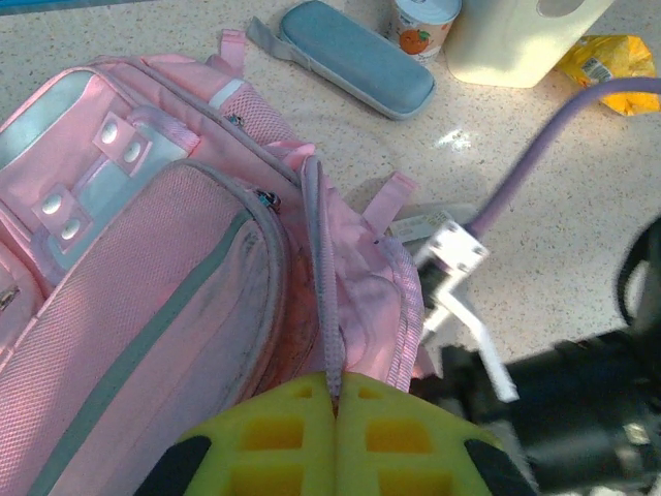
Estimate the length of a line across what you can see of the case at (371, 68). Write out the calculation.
Real size ≈ 18.1 cm
Edges: (281, 20), (431, 100)
Apparent size = √((431 - 281)² + (100 - 20)²) = 170 px
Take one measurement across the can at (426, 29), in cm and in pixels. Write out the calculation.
Real size ≈ 5.8 cm
Edges: (395, 29), (449, 29)
Apparent size = 449 - 395 = 54 px
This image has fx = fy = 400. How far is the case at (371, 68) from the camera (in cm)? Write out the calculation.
Distance = focal length · real size / apparent size = 400 · 18.1 / 170 = 42.6 cm
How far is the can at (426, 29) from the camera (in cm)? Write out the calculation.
Distance = focal length · real size / apparent size = 400 · 5.8 / 54 = 43.0 cm
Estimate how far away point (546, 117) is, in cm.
46.5
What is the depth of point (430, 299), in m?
0.172
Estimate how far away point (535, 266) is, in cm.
39.8
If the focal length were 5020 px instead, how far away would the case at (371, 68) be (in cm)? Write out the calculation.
Distance = focal length · real size / apparent size = 5020 · 18.1 / 170 = 534.5 cm
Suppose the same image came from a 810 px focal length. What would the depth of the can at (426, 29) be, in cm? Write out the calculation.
Distance = focal length · real size / apparent size = 810 · 5.8 / 54 = 87.0 cm
